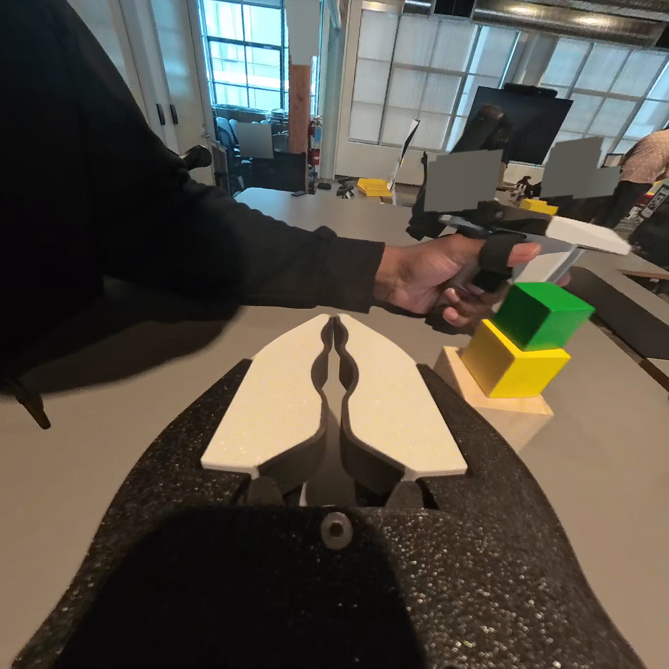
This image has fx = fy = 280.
### Please compute the straight-line distance between the grey table at (x=91, y=453) and the green cube at (x=543, y=318). Report lengths in cm. Roughly is fine. Format: JSON
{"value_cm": 25}

### Is the gap between the camera and the green cube at (x=543, y=318) smaller than 17cm? Format: JSON
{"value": true}

### The yellow cube at (x=521, y=369) and the large plain wooden cube at (x=507, y=412): distance? Report lengths in cm. Roughly is fine. Format: JSON
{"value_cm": 2}

### Verify: pixel (x=178, y=134) has smaller depth from the camera than the yellow cube at (x=521, y=369). Format: JSON
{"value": false}

### How much distance separates the camera from the grey table at (x=91, y=453)? Report lengths in cm. Roughly is fine. Format: JSON
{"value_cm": 17}

### Where along the depth axis is the large plain wooden cube at (x=507, y=412), counting from the camera? Report lengths in cm. Roughly is fine. Format: JSON
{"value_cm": 12}

